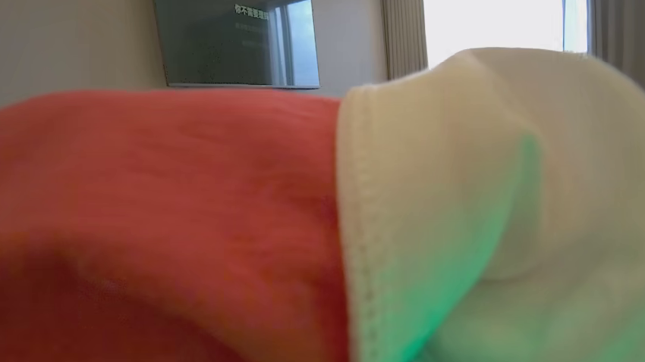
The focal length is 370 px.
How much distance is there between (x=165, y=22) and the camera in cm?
152.5

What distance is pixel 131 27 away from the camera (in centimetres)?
149.6

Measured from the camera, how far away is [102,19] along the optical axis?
1.401m

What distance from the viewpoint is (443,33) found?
3.384 metres

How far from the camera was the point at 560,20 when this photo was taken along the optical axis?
2906 millimetres

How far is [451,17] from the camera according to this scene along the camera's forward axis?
3316 millimetres

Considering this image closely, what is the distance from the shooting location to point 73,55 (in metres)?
1.321

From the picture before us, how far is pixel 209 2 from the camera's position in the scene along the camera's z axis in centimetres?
170.1

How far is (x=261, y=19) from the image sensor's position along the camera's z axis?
199.4 cm
